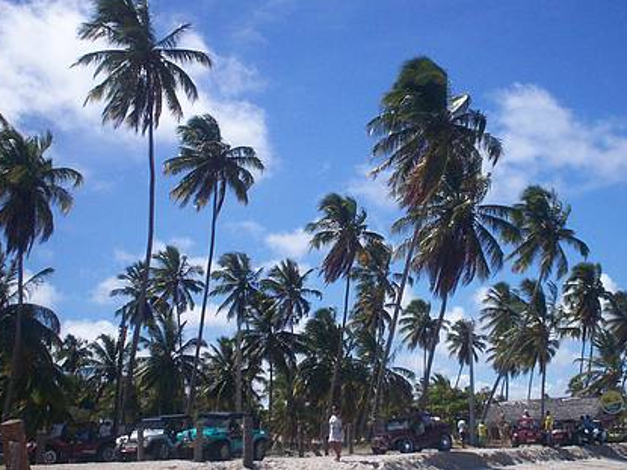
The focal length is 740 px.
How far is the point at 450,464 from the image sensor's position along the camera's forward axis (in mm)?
27044

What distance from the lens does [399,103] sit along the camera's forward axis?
33.7 meters

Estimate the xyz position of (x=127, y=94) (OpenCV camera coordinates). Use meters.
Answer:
(-8.44, -6.42, 34.54)

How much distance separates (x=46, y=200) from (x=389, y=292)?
2202 centimetres

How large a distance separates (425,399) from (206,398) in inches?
1023

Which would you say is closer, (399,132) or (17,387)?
(399,132)

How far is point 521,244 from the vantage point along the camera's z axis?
4694 centimetres

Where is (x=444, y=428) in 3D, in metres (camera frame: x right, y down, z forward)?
(5.69, 8.36, 31.95)

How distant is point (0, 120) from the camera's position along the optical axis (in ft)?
111

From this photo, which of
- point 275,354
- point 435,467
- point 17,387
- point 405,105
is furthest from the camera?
point 275,354

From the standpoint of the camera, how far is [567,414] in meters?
47.8

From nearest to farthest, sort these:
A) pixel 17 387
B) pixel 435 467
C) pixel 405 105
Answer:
pixel 435 467
pixel 405 105
pixel 17 387

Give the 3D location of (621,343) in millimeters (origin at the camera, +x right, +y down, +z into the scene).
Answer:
(29315, 10365, 69061)

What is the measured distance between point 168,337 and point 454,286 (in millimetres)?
26120

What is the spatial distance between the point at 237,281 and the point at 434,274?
2018 centimetres

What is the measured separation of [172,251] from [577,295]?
30.3 metres

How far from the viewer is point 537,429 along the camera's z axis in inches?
1555

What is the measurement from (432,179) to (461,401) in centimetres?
4215

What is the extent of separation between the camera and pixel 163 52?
3500 cm

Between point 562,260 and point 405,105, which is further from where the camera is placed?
point 562,260

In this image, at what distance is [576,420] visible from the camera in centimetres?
4160

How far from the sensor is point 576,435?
4093 centimetres

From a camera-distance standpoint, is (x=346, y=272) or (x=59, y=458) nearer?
(x=59, y=458)
